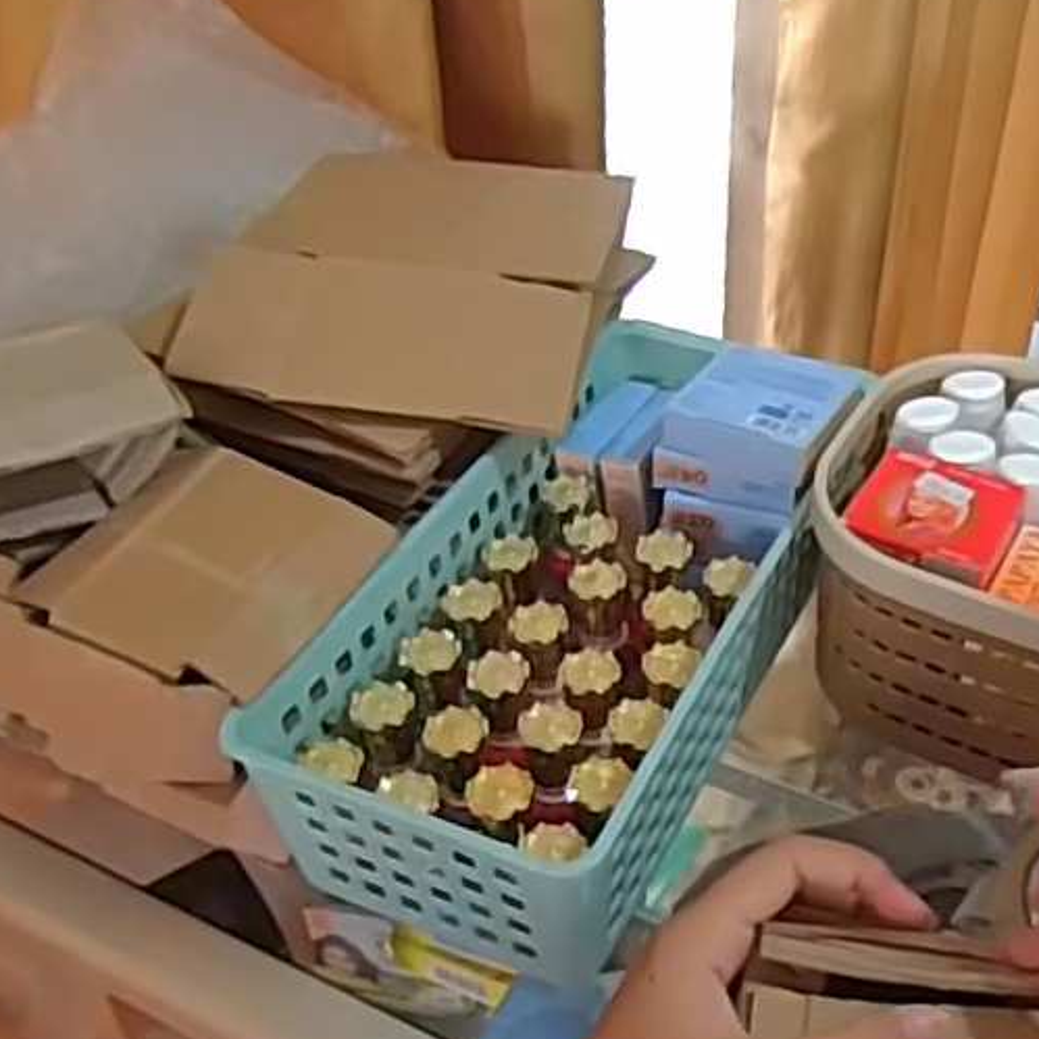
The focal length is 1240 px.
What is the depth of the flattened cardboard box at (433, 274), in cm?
55.7
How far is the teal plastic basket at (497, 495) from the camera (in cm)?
49.1
